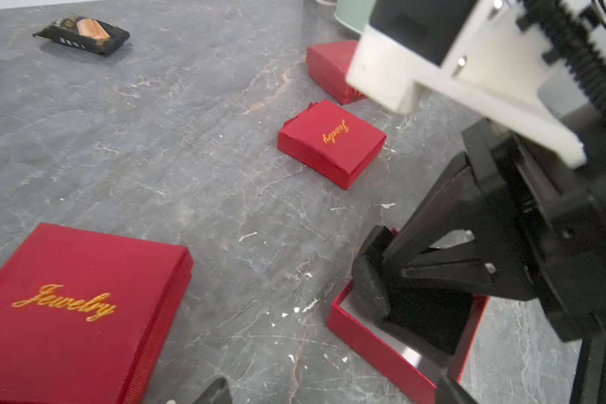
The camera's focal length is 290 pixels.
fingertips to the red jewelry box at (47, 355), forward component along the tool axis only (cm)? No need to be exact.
The red jewelry box at (47, 355): 3 cm.
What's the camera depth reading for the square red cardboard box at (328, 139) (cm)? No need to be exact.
Roughly 29 cm.
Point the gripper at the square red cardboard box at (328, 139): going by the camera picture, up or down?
Needs to go up.
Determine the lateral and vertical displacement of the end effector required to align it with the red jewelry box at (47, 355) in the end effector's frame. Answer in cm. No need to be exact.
It's 13 cm to the left and 2 cm down.
